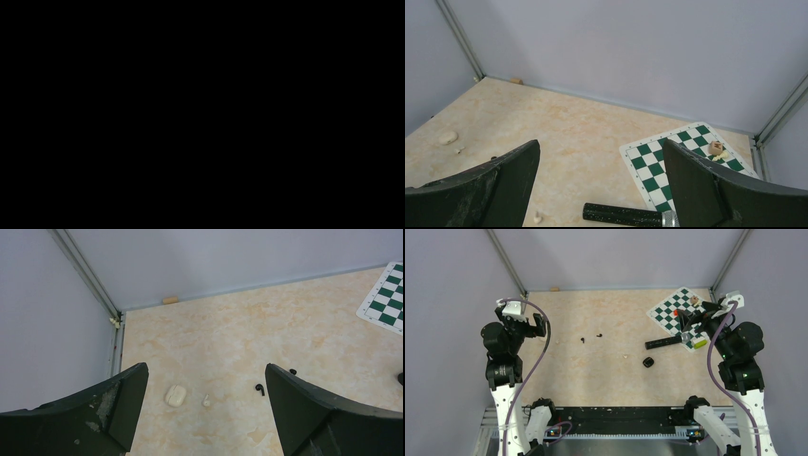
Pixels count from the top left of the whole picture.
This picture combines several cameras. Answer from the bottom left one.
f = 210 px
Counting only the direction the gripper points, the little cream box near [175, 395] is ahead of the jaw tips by 14.3 cm.
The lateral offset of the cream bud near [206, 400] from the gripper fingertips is 0.4 cm to the right.
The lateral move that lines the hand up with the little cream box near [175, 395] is 7.3 cm to the left.
